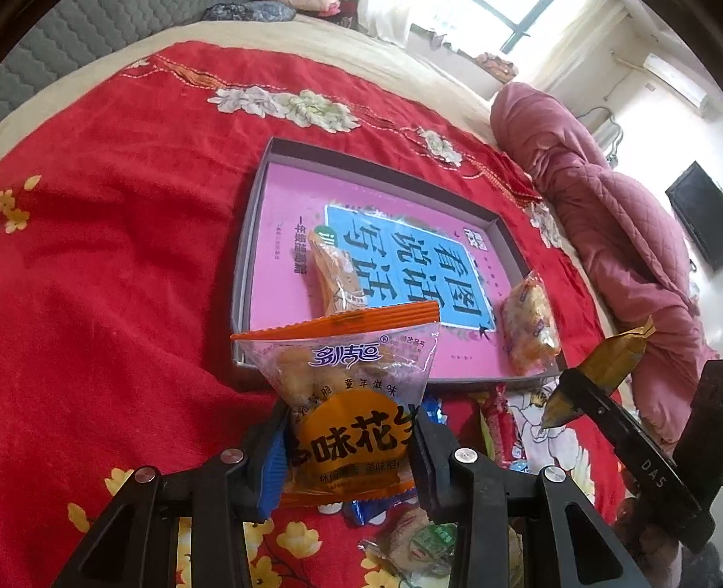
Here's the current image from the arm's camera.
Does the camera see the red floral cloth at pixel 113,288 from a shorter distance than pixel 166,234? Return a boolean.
true

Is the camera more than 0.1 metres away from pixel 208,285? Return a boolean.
true

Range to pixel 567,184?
about 0.643 metres

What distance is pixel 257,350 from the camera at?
about 0.095 metres

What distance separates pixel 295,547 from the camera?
about 0.109 metres

